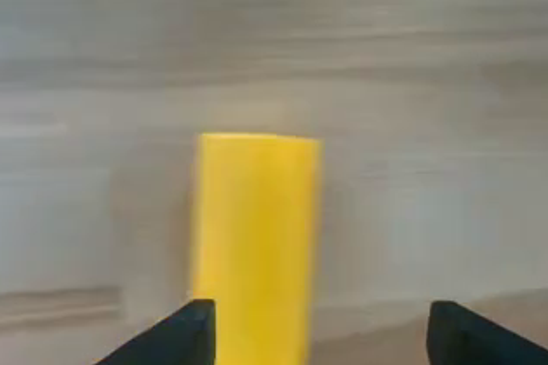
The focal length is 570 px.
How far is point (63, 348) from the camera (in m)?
0.155
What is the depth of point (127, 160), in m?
0.152
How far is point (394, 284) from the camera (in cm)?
16.9
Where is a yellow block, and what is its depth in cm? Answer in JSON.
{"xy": [254, 167], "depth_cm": 13.2}
